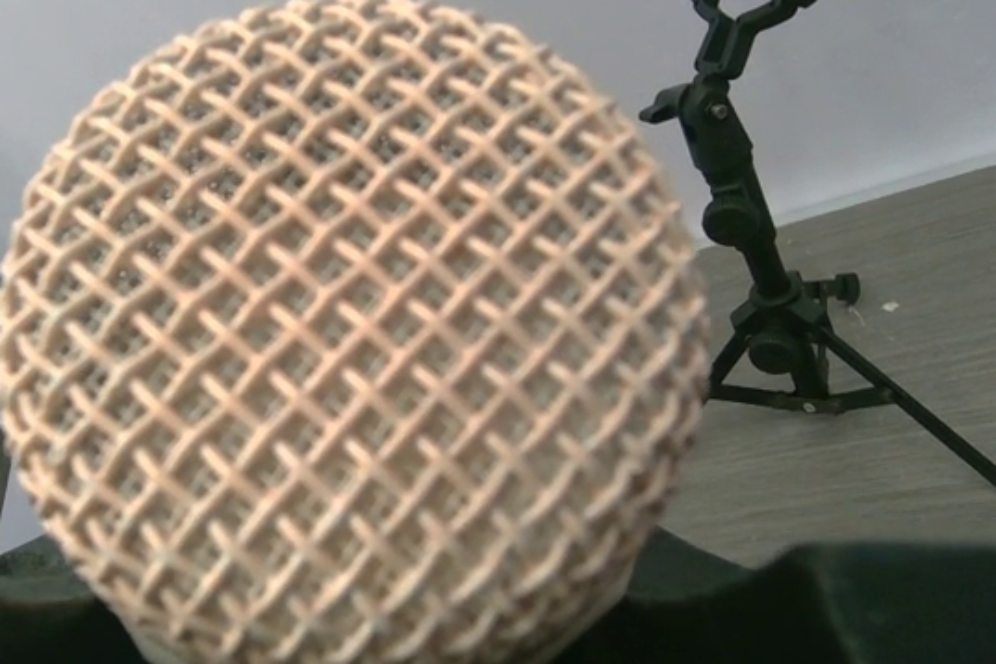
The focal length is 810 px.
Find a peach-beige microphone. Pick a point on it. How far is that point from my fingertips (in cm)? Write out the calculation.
Where the fingertips would meet: at (372, 422), depth ≈ 14.9 cm
Peach-beige microphone: at (351, 362), depth ≈ 6.2 cm
Ahead = object depth - fingertip depth = 6.2 - 14.9 = -8.7 cm
Right of the fingertips ≈ 0.0 cm
Down from the fingertips ≈ -1.5 cm
Distance = sqrt(ahead^2 + right^2 + down^2) = sqrt((-8.7)^2 + 0.0^2 + (-1.5)^2) = 8.8 cm
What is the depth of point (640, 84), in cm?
54.3
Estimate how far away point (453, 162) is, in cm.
6.5
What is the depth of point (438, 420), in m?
0.061
